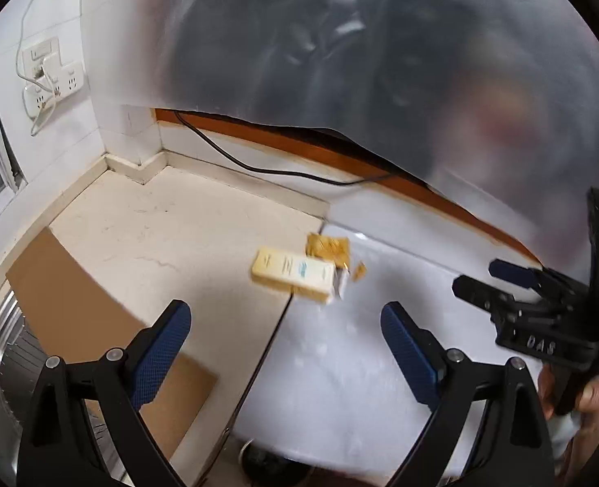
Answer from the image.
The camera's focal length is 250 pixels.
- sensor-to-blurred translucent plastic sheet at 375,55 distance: 22.4 cm
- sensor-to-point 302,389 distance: 29.9 cm
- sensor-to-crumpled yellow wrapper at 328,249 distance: 41.1 cm
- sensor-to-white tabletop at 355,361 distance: 33.2 cm
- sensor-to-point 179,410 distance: 24.5 cm
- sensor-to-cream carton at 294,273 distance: 35.8 cm
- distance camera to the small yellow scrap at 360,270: 42.8 cm
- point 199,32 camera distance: 22.5 cm
